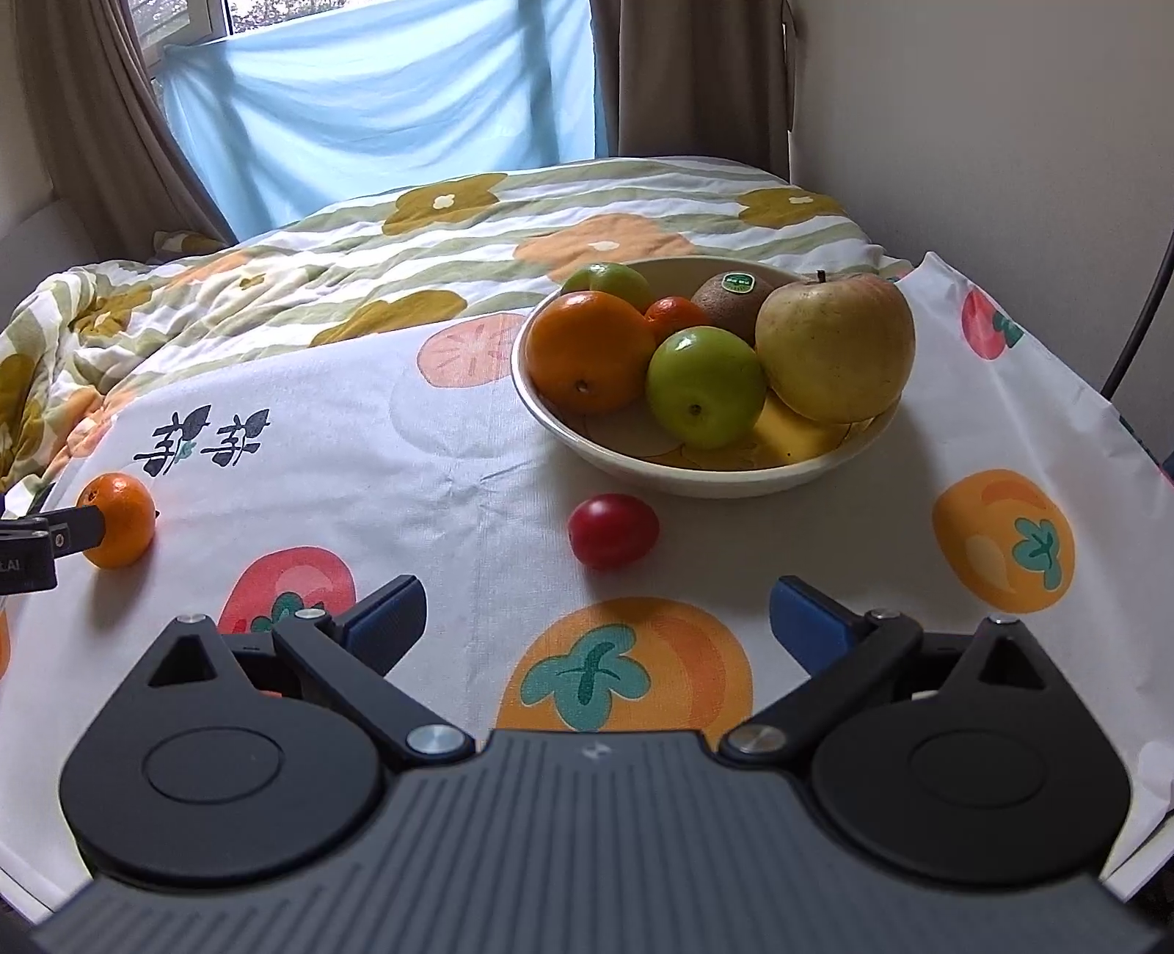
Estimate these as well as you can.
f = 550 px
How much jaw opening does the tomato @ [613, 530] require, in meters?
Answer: Looks like 0.036 meters.
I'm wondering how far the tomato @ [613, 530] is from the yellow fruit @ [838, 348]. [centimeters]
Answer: My estimate is 11.3 centimeters.
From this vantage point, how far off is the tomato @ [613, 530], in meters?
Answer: 0.208 meters from the camera.
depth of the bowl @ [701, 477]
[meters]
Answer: The camera is 0.201 meters from the bowl @ [701, 477].
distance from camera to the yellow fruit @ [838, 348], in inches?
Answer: The depth is 7.7 inches.
